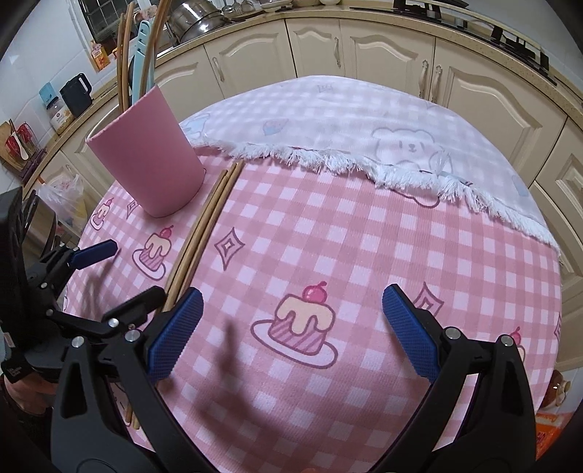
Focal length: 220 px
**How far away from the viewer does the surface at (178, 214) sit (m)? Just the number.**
0.195

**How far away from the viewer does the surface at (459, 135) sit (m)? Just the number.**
0.182

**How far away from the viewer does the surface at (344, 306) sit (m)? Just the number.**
0.127

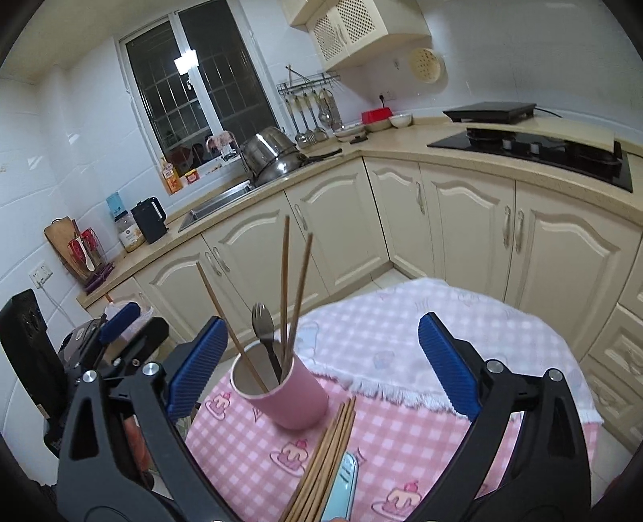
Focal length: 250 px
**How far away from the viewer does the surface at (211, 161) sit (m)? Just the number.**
1.475

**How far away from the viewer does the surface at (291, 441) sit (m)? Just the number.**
0.241

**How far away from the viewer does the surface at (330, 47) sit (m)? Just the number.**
1.206

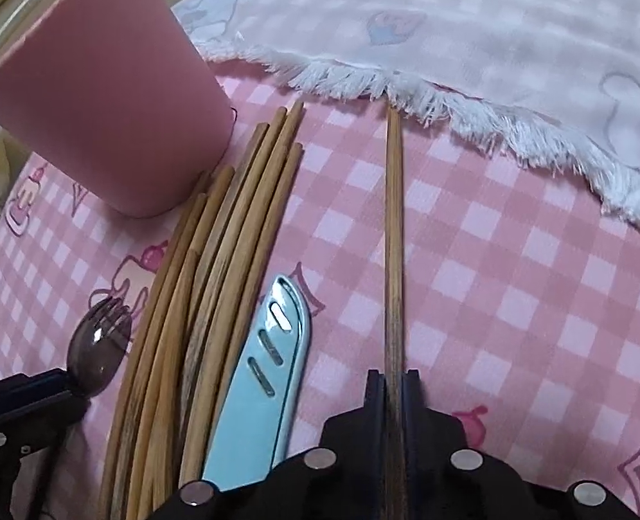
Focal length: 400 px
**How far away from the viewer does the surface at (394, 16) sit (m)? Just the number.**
0.177

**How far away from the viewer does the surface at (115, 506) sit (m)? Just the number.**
0.135

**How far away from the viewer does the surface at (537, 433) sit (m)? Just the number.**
0.105

